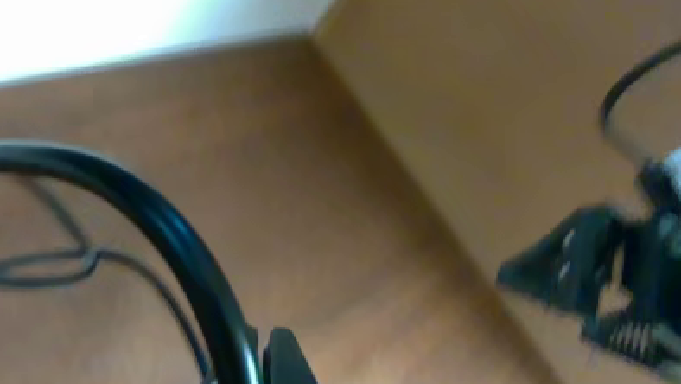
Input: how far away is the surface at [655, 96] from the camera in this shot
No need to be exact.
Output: 0.67 metres
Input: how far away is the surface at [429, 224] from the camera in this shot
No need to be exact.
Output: 0.88 metres
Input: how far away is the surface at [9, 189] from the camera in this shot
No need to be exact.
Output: 0.53 metres
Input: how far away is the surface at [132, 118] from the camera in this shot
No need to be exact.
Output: 0.66 metres
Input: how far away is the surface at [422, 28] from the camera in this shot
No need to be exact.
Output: 0.82 metres
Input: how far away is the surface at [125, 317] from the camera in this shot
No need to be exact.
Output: 0.54 metres
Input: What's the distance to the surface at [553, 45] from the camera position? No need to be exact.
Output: 0.72 metres
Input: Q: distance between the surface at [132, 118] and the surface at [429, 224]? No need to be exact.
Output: 0.47 metres
